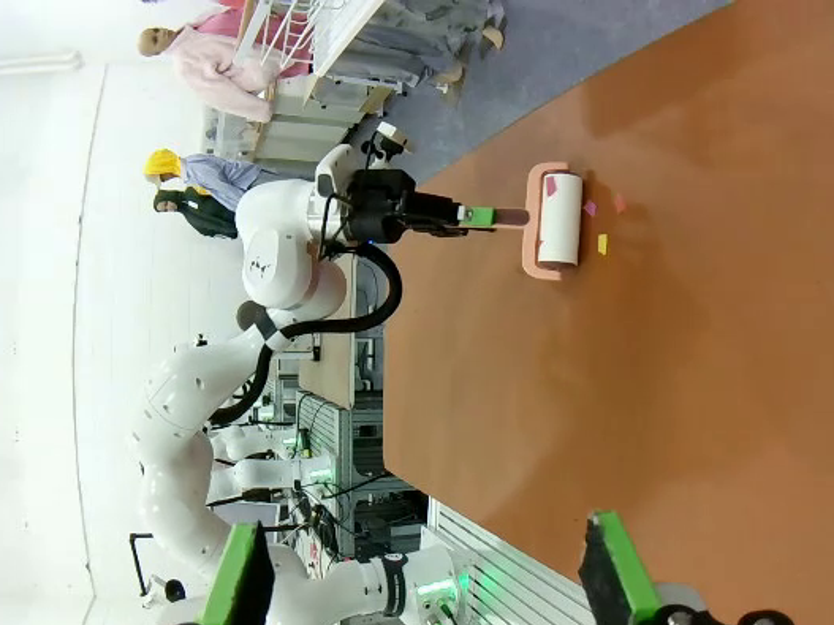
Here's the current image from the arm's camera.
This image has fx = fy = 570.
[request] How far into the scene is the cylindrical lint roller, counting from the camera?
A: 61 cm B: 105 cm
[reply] A: 61 cm
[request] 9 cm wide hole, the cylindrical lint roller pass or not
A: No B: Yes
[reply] B: Yes
